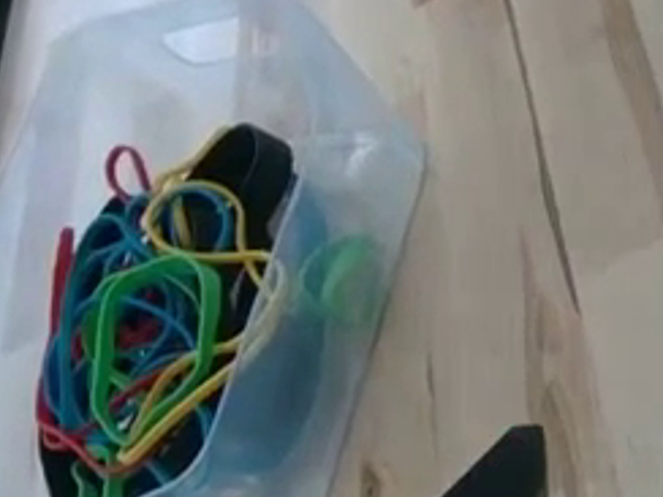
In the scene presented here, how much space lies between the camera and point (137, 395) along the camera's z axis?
1.029 feet

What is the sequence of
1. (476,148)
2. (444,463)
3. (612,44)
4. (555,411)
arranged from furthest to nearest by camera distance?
1. (476,148)
2. (612,44)
3. (444,463)
4. (555,411)

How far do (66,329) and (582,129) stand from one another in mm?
197

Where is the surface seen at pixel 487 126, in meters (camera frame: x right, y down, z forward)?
(0.057, -0.045, 0.320)

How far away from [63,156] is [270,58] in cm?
15.3

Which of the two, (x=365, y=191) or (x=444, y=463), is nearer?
(x=444, y=463)

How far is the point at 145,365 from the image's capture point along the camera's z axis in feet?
1.038

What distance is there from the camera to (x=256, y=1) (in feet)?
1.529

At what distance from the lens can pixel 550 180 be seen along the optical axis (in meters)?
0.289

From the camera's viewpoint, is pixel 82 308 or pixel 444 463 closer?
pixel 444 463

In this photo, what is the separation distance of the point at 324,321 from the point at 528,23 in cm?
13.5

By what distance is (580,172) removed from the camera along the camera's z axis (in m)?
0.283

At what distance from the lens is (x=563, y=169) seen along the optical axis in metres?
0.288

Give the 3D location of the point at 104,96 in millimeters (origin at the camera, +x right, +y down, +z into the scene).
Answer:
(-119, -82, 526)

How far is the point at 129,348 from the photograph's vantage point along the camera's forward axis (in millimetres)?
324

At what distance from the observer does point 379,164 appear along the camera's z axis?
35.0 cm

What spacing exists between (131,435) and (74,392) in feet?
0.129
